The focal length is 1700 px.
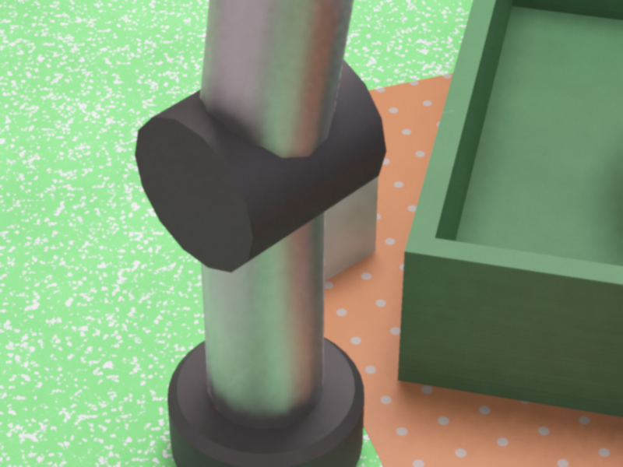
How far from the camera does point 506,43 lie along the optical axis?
91.1cm

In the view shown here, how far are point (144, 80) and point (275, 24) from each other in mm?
374

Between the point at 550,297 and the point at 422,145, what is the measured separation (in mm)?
189

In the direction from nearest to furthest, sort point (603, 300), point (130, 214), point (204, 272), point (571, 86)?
point (204, 272) → point (603, 300) → point (130, 214) → point (571, 86)

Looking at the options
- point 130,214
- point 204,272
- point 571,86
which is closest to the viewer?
point 204,272

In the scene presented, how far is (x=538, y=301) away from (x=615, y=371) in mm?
48

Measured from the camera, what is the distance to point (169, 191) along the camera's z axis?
59.4 cm

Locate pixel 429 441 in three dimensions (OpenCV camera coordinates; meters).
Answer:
(0.049, 0.086, 0.705)

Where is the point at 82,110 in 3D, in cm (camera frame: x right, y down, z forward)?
(-11.8, -6.3, 87.2)

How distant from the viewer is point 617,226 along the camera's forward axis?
801mm

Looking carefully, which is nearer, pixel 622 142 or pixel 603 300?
pixel 603 300

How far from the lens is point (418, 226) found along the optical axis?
69.2 cm

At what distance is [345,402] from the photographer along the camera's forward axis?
674mm

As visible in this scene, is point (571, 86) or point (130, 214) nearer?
point (130, 214)

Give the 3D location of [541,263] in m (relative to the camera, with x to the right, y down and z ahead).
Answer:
(0.091, 0.012, 0.676)

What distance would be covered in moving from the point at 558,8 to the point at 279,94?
0.418m

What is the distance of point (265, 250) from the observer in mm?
582

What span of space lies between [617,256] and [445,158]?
0.369 feet

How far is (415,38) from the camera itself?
92.1 cm

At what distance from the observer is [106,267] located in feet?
2.572

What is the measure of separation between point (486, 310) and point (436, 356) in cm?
3.7

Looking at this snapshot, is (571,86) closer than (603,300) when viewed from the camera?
No

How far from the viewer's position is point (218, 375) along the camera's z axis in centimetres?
65.6
